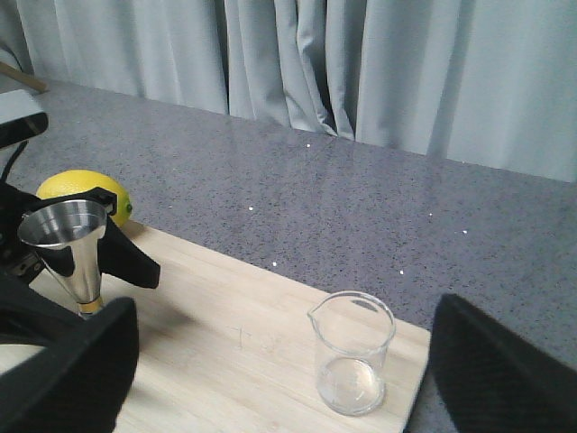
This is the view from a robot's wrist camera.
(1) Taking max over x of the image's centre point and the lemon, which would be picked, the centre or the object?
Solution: the centre
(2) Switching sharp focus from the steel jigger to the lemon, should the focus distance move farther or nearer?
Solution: farther
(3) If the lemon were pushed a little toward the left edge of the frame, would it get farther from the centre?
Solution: yes
